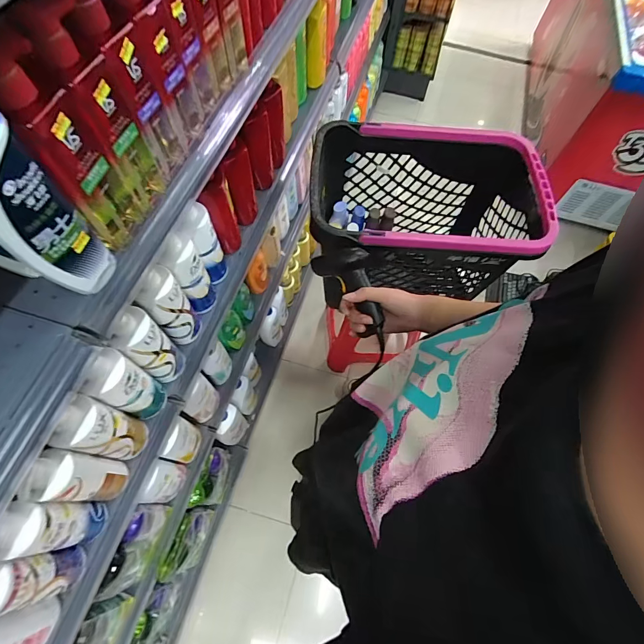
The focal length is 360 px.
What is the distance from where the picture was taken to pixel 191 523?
1001 millimetres

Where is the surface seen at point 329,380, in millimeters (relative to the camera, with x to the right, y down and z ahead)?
(32, 252, 1541)

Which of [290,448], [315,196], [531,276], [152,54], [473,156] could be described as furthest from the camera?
[531,276]

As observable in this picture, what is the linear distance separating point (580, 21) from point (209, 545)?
2996 mm

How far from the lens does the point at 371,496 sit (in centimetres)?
29.0

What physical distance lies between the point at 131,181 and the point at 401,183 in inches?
31.97

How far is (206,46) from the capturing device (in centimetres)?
50.9

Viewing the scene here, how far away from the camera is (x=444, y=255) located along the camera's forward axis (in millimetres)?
845

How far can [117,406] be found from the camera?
590 mm

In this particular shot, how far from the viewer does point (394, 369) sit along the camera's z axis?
426 millimetres

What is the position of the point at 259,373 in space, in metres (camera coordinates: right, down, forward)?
(-0.234, 0.192, 1.340)

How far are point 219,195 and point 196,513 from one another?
2.878ft

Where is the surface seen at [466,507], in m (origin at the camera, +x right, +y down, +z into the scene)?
(0.095, 0.122, 0.236)

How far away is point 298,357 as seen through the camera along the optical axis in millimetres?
1582

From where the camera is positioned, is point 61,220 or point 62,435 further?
point 62,435

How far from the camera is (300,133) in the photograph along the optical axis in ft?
3.795

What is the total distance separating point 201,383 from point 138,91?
64.2 cm

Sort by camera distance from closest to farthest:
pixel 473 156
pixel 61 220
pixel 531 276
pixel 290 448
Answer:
pixel 61 220 → pixel 473 156 → pixel 290 448 → pixel 531 276

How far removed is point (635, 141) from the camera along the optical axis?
152.4 centimetres

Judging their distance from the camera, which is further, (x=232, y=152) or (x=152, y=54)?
(x=232, y=152)

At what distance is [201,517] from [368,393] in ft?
2.944

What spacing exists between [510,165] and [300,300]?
3.053 feet

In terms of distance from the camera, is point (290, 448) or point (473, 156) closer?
point (473, 156)
